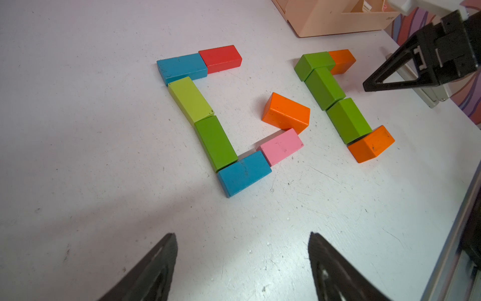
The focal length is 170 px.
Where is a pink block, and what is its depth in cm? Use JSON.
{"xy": [280, 146], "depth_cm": 22.0}
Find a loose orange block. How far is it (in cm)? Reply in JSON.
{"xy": [286, 113], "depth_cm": 22.5}
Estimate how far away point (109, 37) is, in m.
0.231
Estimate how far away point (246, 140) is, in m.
0.227
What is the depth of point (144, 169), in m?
0.181
